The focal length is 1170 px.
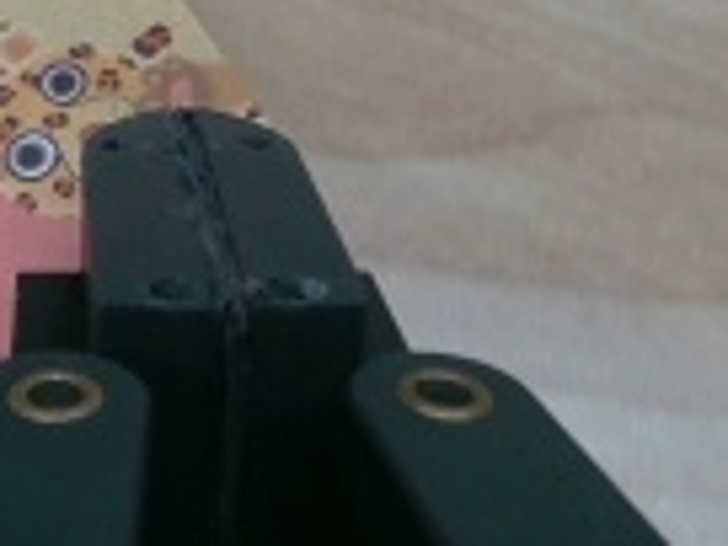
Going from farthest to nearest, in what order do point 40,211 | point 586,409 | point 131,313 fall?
point 586,409 → point 40,211 → point 131,313

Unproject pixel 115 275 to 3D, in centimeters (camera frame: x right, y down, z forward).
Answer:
(-1.6, 0.0, 7.6)

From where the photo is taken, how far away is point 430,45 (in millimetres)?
149

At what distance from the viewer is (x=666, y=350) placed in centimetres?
13.8

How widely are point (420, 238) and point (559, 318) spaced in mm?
17

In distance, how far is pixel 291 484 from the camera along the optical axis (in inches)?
3.11

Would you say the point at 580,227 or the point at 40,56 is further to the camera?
the point at 580,227

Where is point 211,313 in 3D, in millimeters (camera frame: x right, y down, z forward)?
(-10, 3, 75)

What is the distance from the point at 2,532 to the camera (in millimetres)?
57

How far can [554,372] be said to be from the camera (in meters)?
0.135

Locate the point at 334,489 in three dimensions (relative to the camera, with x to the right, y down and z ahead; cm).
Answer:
(-0.2, 1.4, 7.9)

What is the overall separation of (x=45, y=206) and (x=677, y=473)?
0.237ft

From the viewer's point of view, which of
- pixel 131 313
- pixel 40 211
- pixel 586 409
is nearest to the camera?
pixel 131 313

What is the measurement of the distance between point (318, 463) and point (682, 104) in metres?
0.088

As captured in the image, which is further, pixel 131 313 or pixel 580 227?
pixel 580 227

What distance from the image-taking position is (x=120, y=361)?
0.074 metres

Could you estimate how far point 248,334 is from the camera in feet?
0.244

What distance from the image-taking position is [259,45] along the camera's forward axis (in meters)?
0.146

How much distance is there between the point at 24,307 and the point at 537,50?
0.087 metres

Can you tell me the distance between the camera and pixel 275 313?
2.93 inches

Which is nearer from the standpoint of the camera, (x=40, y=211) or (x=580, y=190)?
(x=40, y=211)
